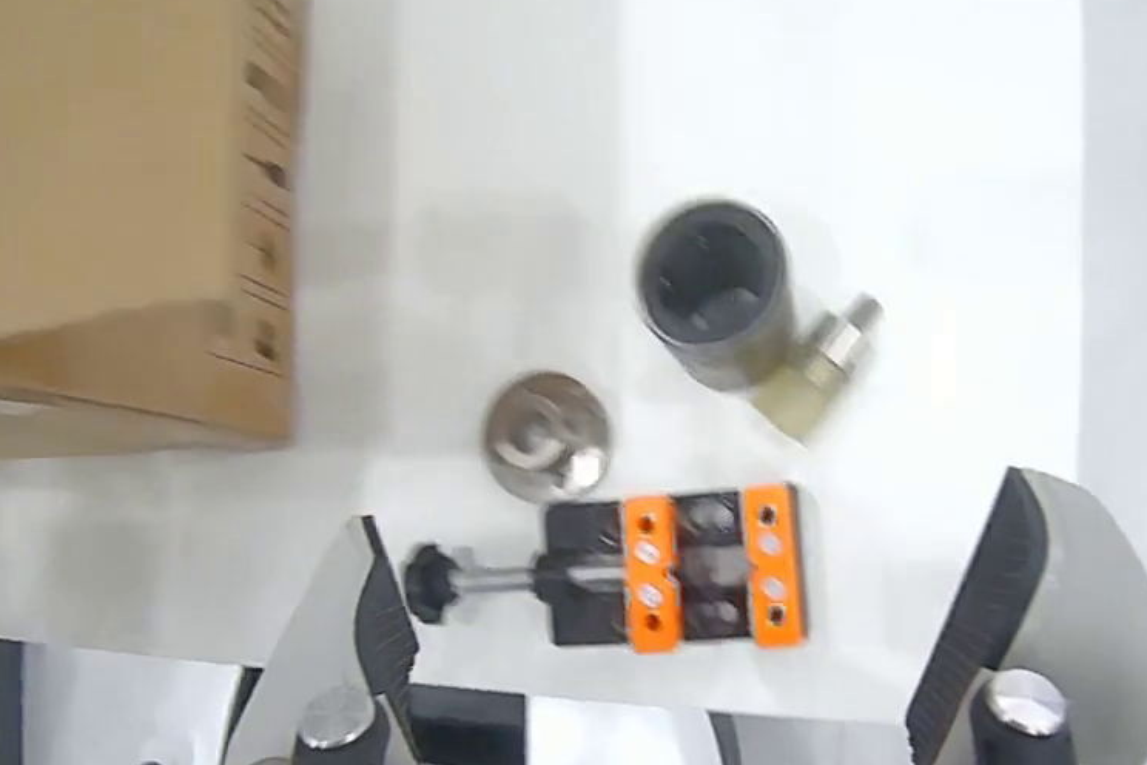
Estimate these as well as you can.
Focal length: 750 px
Q: If the brass fitting at 824,369 were pushed to the right in the image, would it end up nearer the photo's centre?
Options: no | yes
A: no
Q: Making a two-panel strip of the brass fitting at 824,369 and the round metal fitting at 544,435 arranged as they are in the photo, which panel goes on the right, the brass fitting at 824,369 or the round metal fitting at 544,435?
Options: the brass fitting | the round metal fitting
A: the brass fitting
